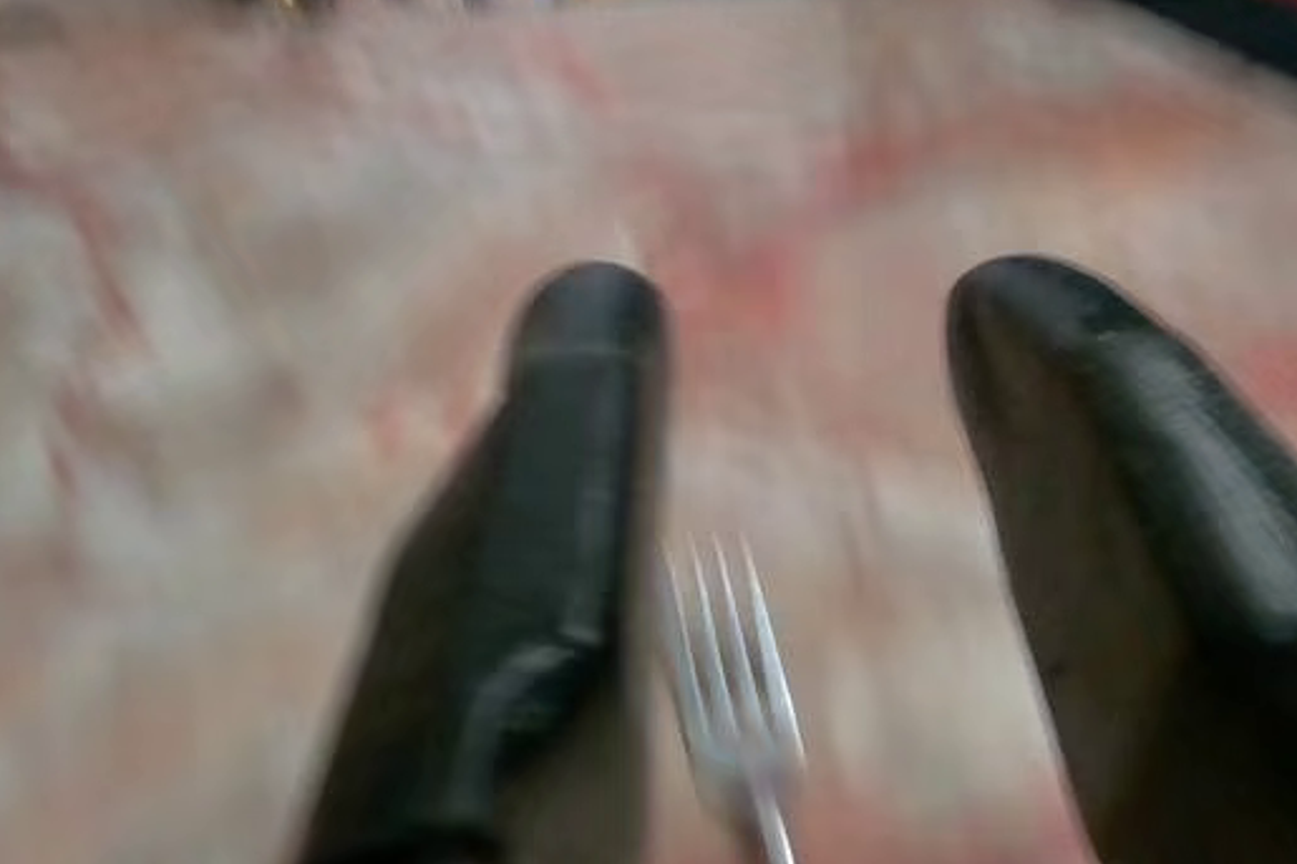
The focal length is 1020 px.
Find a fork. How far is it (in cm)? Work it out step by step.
Position in the image: (729, 701)
Edge pixels: (683, 745), (796, 719)
Span in the image = sqrt((796 - 683)^2 + (745 - 719)^2) = 116 px
Actual span: about 2.6 cm
Depth = focal length * actual span / span in the image = 1020 * 2.6 / 116 = 22.9 cm
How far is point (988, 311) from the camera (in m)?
0.094
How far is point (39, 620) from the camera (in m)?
0.258
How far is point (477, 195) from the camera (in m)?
0.504
